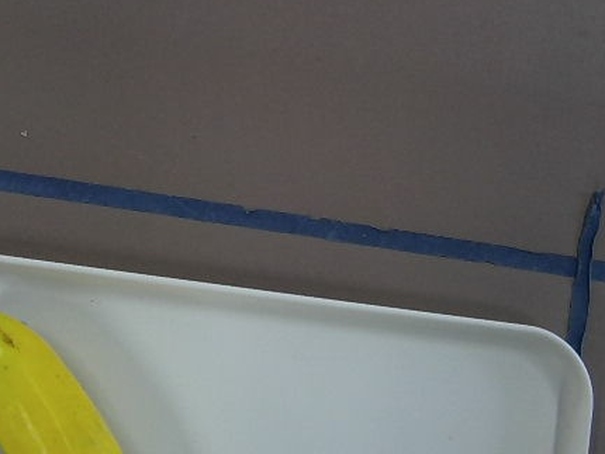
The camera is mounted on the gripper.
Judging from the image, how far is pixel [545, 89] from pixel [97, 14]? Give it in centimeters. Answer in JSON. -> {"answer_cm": 22.0}
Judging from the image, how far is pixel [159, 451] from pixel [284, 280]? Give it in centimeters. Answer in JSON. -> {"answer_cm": 9.8}
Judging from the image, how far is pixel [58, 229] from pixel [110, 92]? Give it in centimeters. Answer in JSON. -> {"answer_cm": 6.9}
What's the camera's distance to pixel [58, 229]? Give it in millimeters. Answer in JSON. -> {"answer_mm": 301}
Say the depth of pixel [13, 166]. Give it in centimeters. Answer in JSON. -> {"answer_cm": 30.1}
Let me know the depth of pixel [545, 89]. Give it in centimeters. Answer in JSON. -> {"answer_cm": 32.7}
